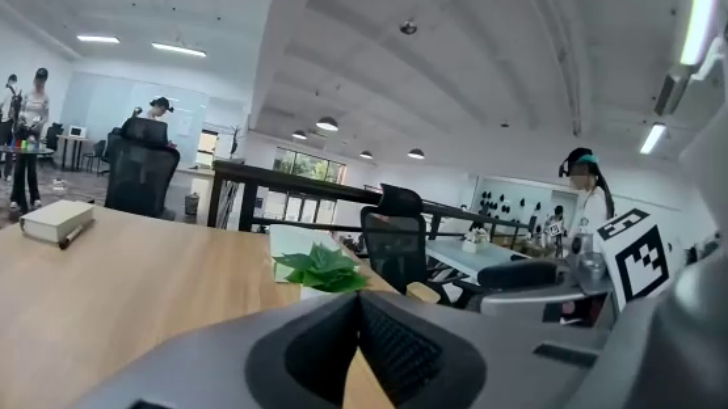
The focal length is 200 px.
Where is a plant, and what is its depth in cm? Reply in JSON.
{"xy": [324, 269], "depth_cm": 33.9}
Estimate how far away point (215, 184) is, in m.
0.75
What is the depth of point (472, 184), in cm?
641.8
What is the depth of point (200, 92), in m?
3.90
